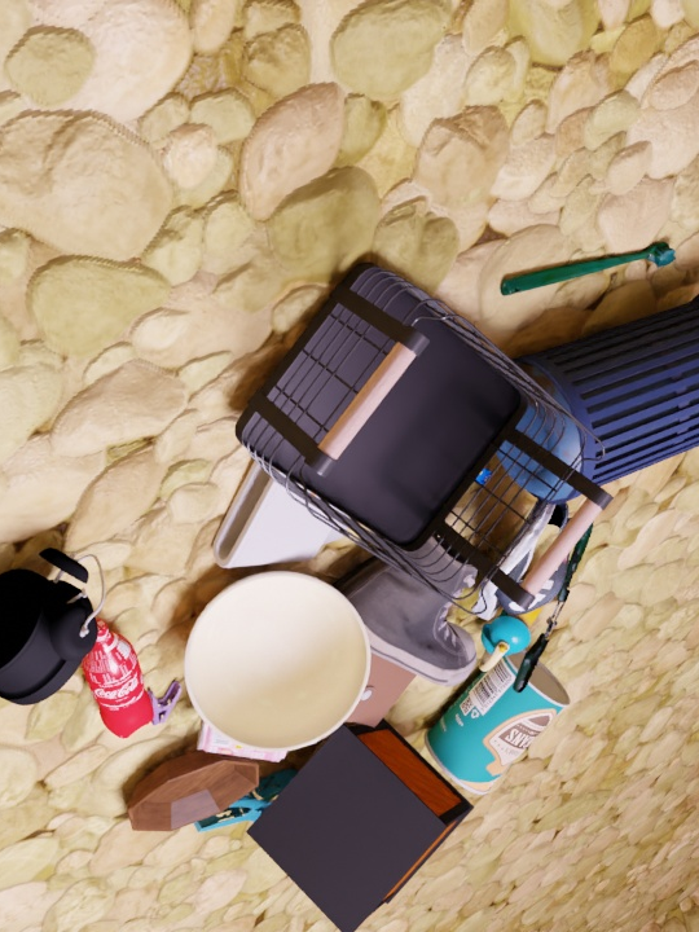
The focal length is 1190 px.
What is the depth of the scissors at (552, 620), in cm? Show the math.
Edges: (591, 528), (517, 691)
Real span parallel to the image plane ≈ 19.3 cm
Apparent span = sqrt((591 - 517)^2 + (691 - 528)^2) = 179 px
Depth = focal length * real span / apparent span = 1190 * 19.3 / 179 = 128.3 cm
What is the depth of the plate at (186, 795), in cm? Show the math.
Edges: (127, 815), (261, 763)
Real span parallel to the image plane ≈ 13.5 cm
Apparent span = sqrt((261 - 127)^2 + (815 - 763)^2) = 144 px
Depth = focal length * real span / apparent span = 1190 * 13.5 / 144 = 111.6 cm
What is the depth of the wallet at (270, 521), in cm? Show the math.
Edges: (252, 462), (340, 539)
Real span parallel to the image plane ≈ 9.3 cm
Apparent span = sqrt((340 - 252)^2 + (539 - 462)^2) = 117 px
Depth = focal length * real span / apparent span = 1190 * 9.3 / 117 = 94.6 cm
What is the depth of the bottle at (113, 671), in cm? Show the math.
Edges: (95, 620), (142, 728)
Real span parallel to the image plane ≈ 9.3 cm
Apparent span = sqrt((142 - 95)^2 + (728 - 620)^2) = 118 px
Depth = focal length * real span / apparent span = 1190 * 9.3 / 118 = 93.8 cm
